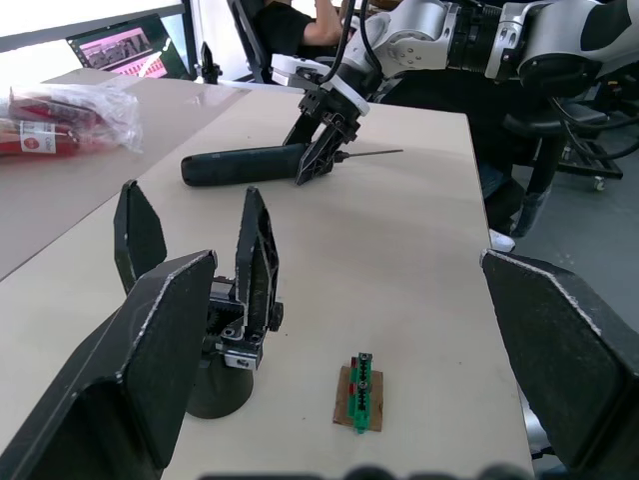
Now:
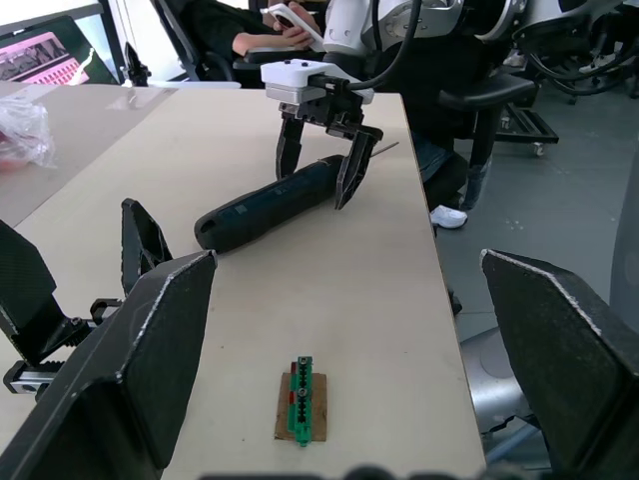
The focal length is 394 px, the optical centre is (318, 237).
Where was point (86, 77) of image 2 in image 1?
[164, 71]
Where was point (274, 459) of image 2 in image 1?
[331, 441]
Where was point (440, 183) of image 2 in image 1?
[493, 207]
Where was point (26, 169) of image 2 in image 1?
[116, 151]
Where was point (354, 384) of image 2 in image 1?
[410, 385]
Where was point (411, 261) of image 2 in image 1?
[470, 278]
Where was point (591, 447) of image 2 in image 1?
on the gripper
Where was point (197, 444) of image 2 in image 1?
[262, 416]
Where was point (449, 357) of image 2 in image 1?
[503, 374]
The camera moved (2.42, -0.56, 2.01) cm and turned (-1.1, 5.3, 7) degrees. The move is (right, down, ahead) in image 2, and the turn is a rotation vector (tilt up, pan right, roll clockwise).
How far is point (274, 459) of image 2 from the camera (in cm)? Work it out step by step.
Same point in image 1: (331, 441)
Lens distortion: small
Without the rotation = (331, 441) rotated by (1.1, -5.3, -7) degrees = (319, 430)
Disparity in x = 319 - 274 = 45 px
Pixels from centre = 319 - 318 = 1 px
Depth = (focal length · move right - pixels from centre · move ahead) / disparity = (394 · 2.42 - 1 · 2.01) / 45 = (953.48 - 2.01) / 45 = 951.47 / 45 = 21.1 cm
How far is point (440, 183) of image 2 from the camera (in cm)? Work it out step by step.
Same point in image 1: (493, 207)
Lens distortion: small
Without the rotation = (493, 207) rotated by (1.1, -5.3, -7) degrees = (446, 182)
Disparity in x = 446 - 440 = 6 px, too small to triangulate
Depth ≈ 101.2 cm
